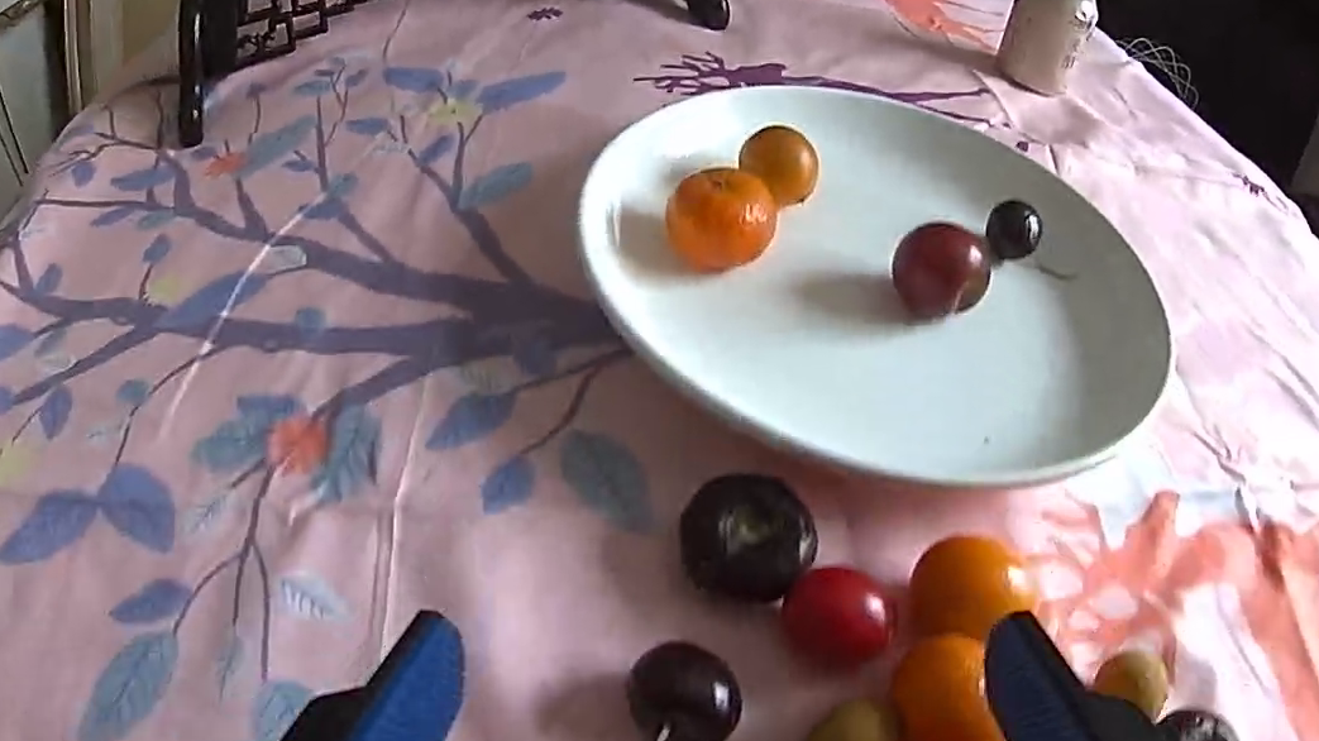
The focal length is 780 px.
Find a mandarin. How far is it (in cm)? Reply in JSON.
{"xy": [717, 218], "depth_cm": 29.6}
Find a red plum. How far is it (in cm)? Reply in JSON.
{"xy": [940, 266], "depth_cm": 29.3}
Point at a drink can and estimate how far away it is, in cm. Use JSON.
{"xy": [1049, 29], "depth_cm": 48.6}
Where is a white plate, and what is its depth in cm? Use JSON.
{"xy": [974, 416], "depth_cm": 28.1}
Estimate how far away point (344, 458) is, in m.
0.242
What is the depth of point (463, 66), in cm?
43.1
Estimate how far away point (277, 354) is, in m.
0.270
